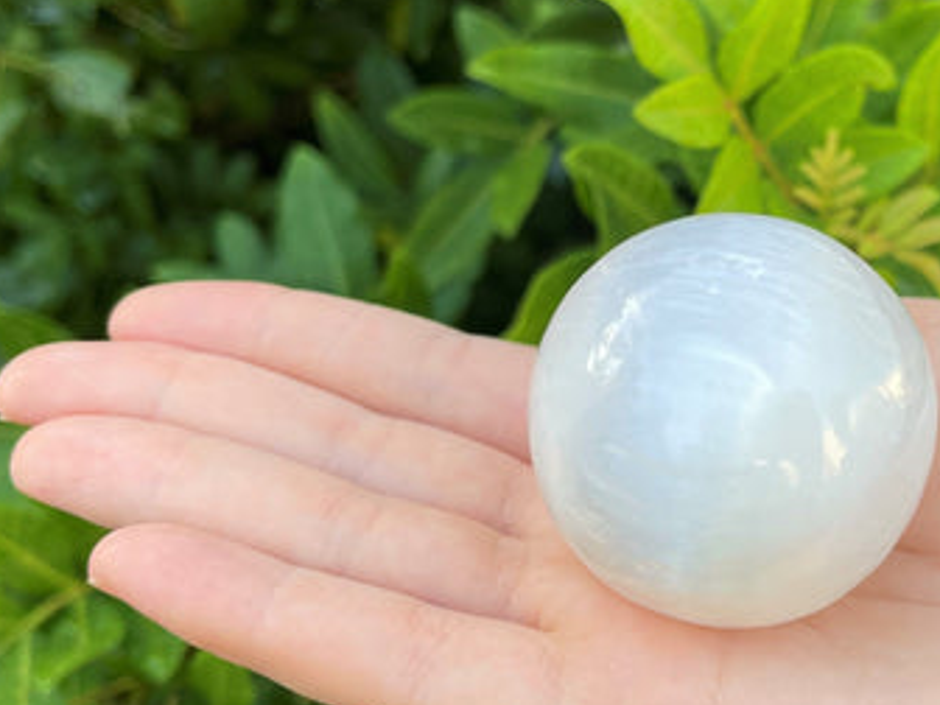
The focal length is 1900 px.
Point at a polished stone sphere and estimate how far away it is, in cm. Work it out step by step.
Position in the image: (731, 421)
Edge pixels: (709, 216), (756, 625)
Size in the image = √((756 - 709)² + (625 - 216)²) = 412 px
Actual size ≈ 5.7 cm
Depth = focal length · actual size / size in the image = 1900 · 5.7 / 412 = 26.3 cm
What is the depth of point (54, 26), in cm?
36.3
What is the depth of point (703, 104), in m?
0.288
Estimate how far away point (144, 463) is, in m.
0.285
